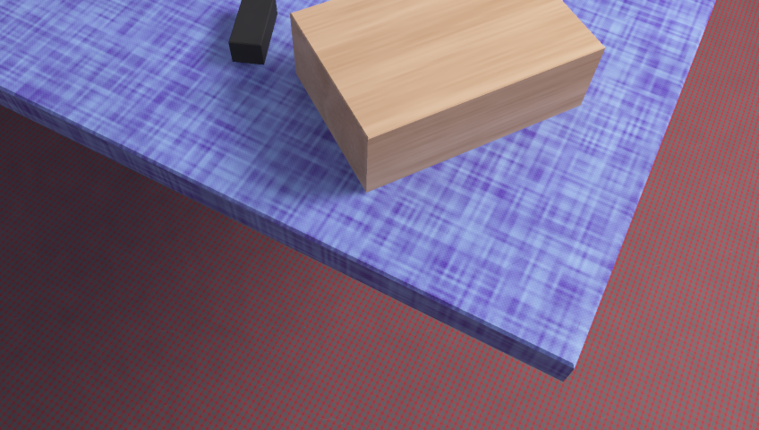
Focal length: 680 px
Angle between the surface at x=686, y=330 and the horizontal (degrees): 0°
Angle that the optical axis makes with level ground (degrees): 59°
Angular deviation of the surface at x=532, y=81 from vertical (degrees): 1°
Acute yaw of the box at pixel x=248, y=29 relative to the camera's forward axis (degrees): 3°
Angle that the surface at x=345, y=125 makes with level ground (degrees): 90°
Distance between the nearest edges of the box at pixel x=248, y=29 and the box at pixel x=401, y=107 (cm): 2.7 cm
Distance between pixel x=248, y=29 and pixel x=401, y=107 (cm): 16.4 cm
